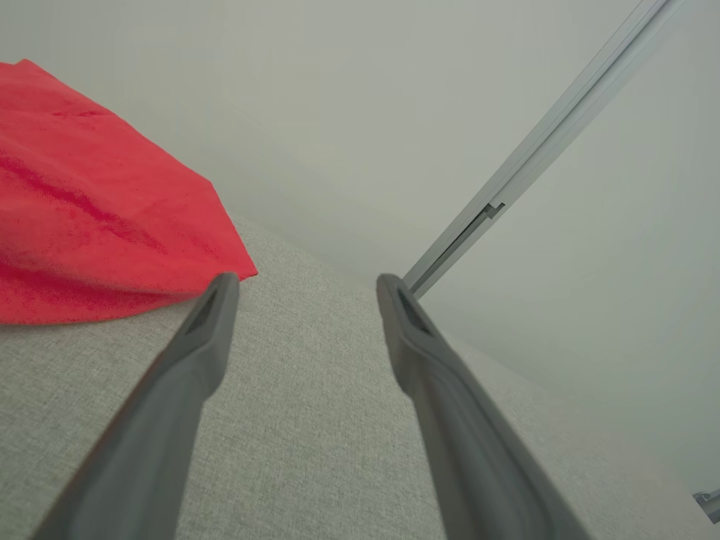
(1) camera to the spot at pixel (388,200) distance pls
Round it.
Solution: 0.68 m
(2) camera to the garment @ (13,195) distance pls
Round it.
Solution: 0.17 m
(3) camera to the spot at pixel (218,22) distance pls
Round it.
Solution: 0.54 m
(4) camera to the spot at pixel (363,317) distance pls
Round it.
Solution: 0.38 m
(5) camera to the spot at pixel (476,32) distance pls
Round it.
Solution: 0.56 m
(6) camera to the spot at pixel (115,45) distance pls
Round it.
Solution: 0.56 m
